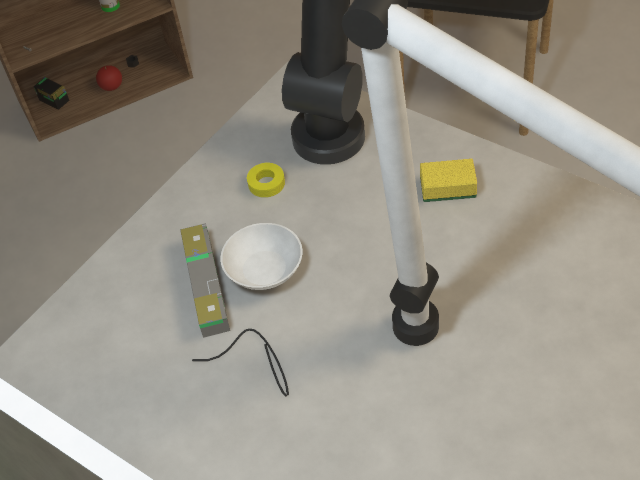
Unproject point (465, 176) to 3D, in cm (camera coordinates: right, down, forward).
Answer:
(23.8, -10.4, 164.1)

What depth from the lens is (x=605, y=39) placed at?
3.258 m

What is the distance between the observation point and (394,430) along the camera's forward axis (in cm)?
140.1

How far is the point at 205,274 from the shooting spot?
5.129ft

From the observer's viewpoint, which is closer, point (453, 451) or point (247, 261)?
point (453, 451)

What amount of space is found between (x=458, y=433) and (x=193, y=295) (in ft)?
1.484

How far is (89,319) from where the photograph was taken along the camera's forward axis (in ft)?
5.162

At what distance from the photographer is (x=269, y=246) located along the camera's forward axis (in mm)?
1623

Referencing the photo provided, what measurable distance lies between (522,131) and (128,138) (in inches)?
48.12

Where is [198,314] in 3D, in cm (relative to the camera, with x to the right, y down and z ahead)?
(-18.3, 11.2, 151.6)

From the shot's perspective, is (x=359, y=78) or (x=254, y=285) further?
(x=359, y=78)

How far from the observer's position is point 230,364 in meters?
1.496

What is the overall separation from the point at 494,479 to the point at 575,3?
7.922 feet

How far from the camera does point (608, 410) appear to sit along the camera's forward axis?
54.73 inches

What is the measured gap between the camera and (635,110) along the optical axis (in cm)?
304.2

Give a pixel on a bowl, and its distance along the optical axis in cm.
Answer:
(261, 256), 161.7 cm

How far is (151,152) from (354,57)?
744mm
